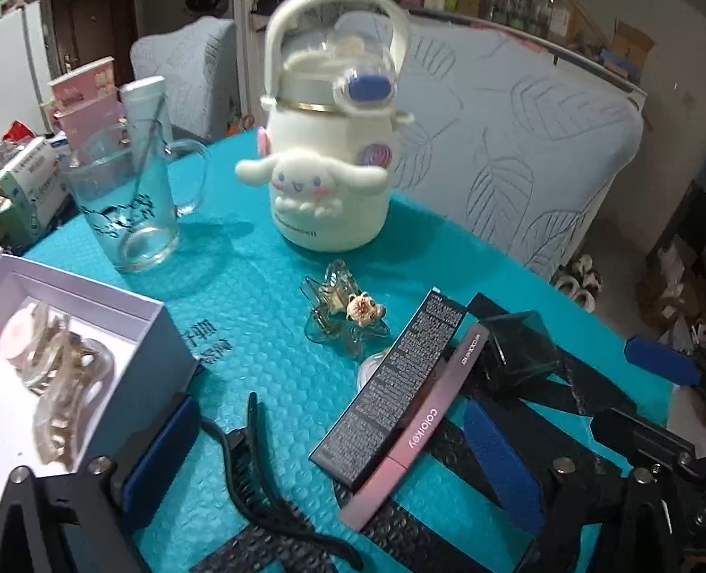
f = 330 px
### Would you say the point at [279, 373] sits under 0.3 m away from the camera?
yes

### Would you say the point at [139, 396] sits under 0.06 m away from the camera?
no

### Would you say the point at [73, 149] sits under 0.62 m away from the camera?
yes

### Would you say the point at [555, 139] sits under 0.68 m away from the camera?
yes

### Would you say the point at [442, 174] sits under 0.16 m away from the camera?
no

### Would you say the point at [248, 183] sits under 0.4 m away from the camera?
yes

